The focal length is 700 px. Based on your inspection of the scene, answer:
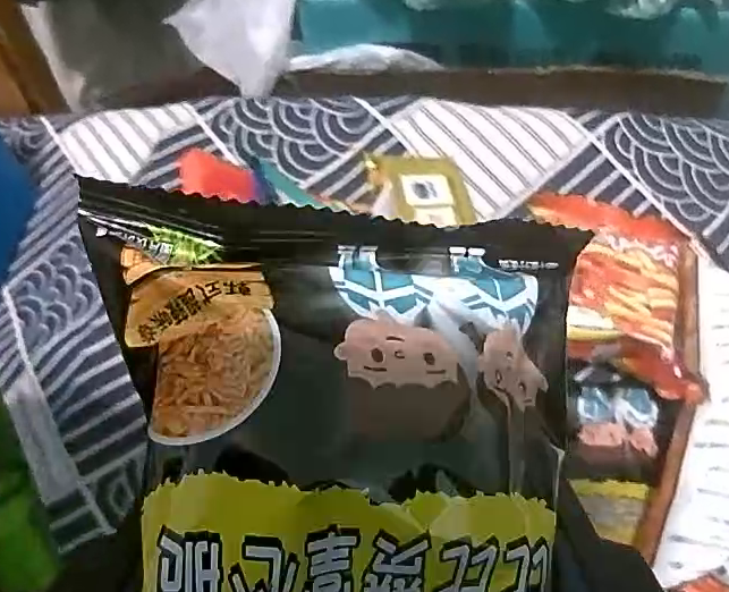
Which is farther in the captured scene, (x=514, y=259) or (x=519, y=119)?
(x=519, y=119)

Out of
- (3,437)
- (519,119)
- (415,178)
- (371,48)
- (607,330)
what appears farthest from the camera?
(371,48)

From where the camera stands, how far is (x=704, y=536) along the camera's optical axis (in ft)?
0.643

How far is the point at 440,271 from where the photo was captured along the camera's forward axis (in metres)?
0.110

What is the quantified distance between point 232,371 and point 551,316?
52mm

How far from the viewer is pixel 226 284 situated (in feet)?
0.338

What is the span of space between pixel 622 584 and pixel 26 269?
354mm

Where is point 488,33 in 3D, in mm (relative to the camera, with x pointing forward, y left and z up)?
(451, -85, 180)

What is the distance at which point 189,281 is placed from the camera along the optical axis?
0.103m

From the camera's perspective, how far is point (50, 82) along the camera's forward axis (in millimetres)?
843

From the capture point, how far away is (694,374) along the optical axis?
0.238 meters

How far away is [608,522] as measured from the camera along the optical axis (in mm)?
229

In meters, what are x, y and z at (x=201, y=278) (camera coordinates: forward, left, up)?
(0.103, 0.025, 0.003)

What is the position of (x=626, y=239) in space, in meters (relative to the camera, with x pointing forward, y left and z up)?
(0.271, -0.106, 0.023)

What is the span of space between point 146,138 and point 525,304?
31.8 centimetres

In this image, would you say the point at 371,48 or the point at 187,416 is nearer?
the point at 187,416

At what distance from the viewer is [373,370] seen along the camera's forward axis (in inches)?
3.86

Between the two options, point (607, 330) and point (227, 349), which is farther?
point (607, 330)

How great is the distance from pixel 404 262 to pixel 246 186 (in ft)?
0.663

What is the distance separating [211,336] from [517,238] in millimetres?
54

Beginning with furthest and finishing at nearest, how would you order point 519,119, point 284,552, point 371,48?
1. point 371,48
2. point 519,119
3. point 284,552

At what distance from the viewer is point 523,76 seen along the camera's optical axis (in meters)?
0.477
